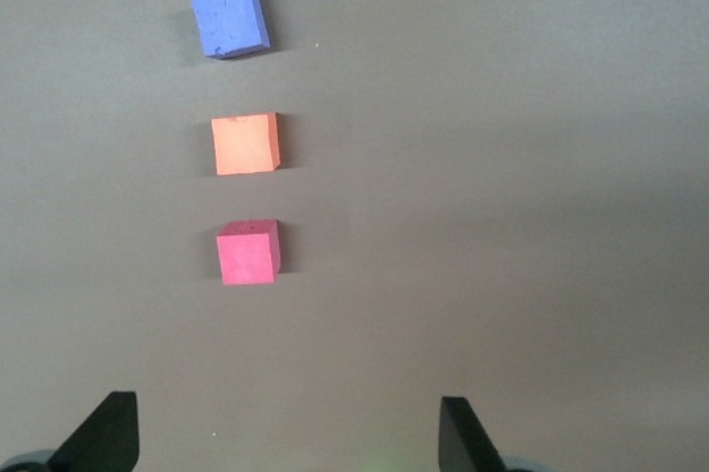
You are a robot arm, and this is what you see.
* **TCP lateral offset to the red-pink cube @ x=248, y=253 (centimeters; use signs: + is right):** -7.3
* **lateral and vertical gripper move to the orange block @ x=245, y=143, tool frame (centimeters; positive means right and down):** -7.1, -12.2
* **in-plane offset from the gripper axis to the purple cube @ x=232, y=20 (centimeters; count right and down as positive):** -8.0, -24.2
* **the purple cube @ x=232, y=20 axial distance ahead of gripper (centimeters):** 36.9
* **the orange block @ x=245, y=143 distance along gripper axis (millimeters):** 389
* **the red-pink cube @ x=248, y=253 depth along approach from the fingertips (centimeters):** 41.6
